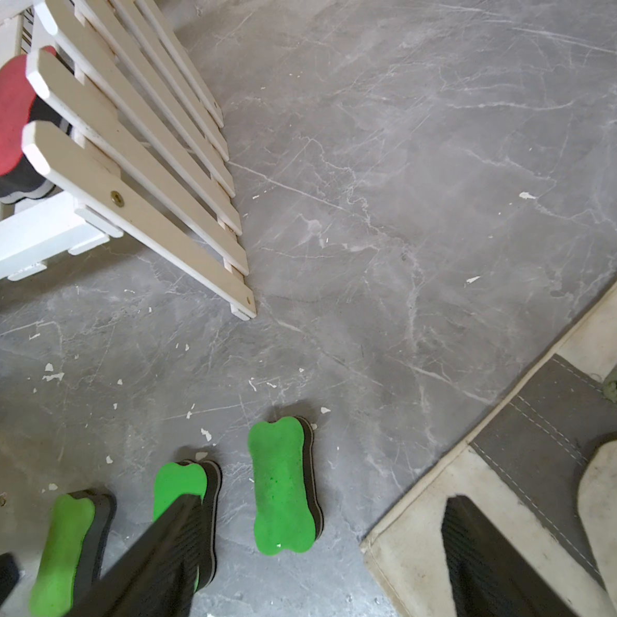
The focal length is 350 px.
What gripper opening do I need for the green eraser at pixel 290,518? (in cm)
approx. 3.7 cm
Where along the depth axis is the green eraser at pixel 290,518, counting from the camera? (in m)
approx. 0.208 m
